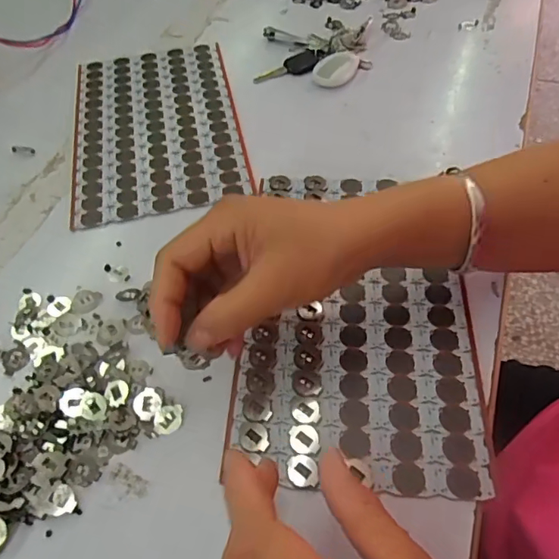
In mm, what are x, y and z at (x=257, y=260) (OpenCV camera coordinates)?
(-12, -10, 260)

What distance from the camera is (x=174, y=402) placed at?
0.315 meters

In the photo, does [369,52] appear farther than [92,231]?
Yes

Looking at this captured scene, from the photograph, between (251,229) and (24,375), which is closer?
(251,229)

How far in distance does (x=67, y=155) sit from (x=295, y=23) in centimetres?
30.5

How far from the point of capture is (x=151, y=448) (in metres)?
0.299

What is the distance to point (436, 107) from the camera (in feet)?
1.553

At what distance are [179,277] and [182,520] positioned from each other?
5.41 inches

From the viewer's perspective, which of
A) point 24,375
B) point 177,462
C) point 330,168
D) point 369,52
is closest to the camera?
point 177,462

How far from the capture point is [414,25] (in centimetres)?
56.2

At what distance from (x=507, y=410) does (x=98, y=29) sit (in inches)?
25.01

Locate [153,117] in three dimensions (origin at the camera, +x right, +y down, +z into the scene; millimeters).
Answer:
(-125, -161, 489)

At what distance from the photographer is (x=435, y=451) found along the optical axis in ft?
0.947

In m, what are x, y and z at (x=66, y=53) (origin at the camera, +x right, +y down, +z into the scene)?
(-0.244, -0.258, 0.563)

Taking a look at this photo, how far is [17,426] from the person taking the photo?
307mm

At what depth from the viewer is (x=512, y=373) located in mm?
525

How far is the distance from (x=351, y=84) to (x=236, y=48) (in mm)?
150

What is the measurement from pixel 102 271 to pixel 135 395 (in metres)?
0.113

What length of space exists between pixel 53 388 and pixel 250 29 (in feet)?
1.508

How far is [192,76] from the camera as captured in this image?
527 millimetres

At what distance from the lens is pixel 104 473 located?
292 millimetres

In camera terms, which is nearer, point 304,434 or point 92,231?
point 304,434

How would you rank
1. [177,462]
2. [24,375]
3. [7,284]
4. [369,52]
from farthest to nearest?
[369,52]
[7,284]
[24,375]
[177,462]
